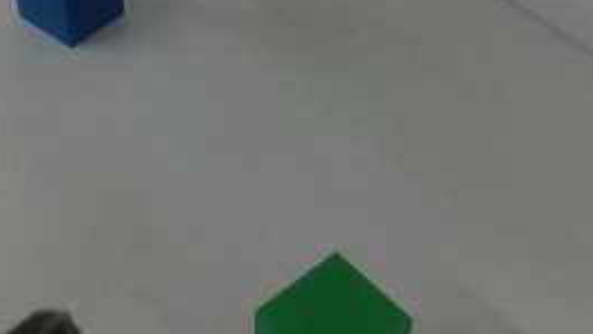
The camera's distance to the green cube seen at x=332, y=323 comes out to 43.0 cm.
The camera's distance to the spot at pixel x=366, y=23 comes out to 73.2 cm.
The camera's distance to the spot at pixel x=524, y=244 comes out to 60.2 cm.
